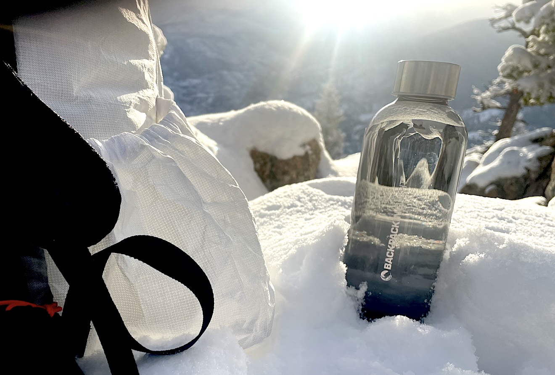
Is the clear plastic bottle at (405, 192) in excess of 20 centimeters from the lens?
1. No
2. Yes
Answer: 2
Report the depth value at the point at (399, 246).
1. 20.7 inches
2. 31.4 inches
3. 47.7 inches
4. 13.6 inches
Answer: 4
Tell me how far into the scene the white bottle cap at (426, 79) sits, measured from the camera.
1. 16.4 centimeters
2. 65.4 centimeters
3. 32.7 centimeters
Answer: 3
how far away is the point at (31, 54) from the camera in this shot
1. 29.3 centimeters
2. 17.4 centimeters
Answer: 1
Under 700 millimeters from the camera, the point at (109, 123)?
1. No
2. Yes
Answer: 2
